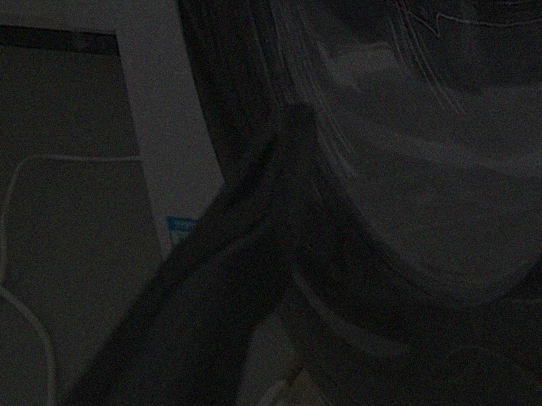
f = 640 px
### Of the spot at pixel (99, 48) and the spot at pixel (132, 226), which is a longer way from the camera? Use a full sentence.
Of the spot at pixel (99, 48) and the spot at pixel (132, 226), the one with the larger depth is the spot at pixel (99, 48).

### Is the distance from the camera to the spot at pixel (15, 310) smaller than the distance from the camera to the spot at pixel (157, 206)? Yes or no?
no

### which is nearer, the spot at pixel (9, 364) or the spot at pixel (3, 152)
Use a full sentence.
Between the spot at pixel (9, 364) and the spot at pixel (3, 152), the lens is nearest to the spot at pixel (9, 364).

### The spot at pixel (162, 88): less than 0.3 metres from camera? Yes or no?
no

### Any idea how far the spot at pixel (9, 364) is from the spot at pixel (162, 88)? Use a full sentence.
Measured point to point, the spot at pixel (9, 364) and the spot at pixel (162, 88) are 0.349 metres apart.

